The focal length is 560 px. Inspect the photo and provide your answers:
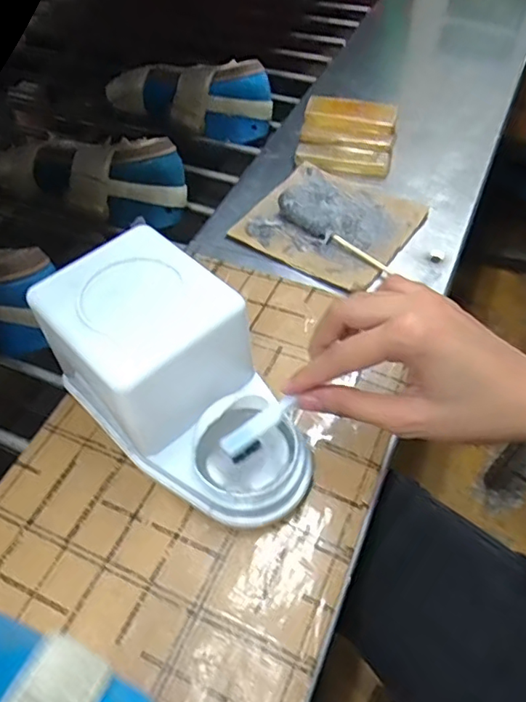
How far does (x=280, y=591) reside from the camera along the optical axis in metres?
0.326

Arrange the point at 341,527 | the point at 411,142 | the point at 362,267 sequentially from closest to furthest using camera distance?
the point at 341,527
the point at 362,267
the point at 411,142

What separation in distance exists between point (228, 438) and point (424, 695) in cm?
24.4

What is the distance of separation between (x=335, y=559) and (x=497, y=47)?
0.960m

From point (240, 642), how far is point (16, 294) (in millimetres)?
341

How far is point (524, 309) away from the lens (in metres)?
1.519

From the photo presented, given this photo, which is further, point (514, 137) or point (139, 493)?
point (514, 137)

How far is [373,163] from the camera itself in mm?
587

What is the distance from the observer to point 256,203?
0.574 metres

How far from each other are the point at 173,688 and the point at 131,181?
18.55 inches

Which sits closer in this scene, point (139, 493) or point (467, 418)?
point (467, 418)

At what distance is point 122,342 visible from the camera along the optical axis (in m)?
0.321

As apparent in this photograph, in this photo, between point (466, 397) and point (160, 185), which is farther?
point (160, 185)

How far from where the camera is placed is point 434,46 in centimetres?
99.6

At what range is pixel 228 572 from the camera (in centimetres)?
33.4

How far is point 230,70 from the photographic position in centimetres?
68.8

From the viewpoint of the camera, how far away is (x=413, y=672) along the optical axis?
0.397m

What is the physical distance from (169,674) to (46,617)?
0.261 ft

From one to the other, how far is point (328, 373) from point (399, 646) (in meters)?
0.217

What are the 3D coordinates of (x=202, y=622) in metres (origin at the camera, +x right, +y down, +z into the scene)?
(-0.034, 0.154, 0.319)

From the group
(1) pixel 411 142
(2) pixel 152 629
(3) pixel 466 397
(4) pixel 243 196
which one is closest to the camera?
(3) pixel 466 397

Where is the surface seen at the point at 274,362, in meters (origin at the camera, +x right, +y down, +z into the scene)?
(0.009, 0.009, 0.431)

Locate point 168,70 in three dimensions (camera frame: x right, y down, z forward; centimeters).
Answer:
(-11.8, -34.9, 70.0)
